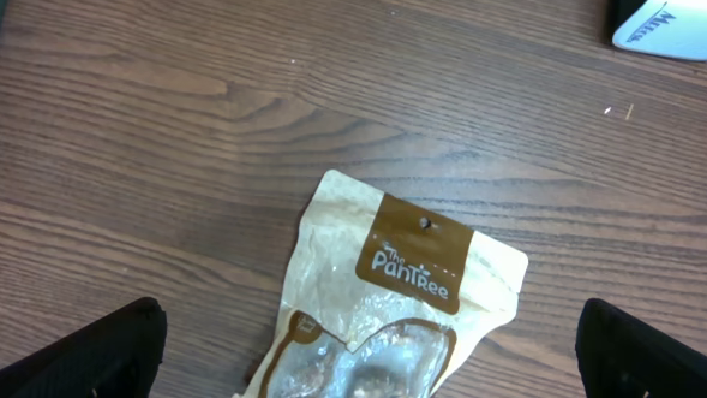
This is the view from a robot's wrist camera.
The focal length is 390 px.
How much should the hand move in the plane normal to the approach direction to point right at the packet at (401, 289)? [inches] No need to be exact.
The gripper should go 1 in to the right and 4 in down.
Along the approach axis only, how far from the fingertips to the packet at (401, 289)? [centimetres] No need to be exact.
14 cm forward.
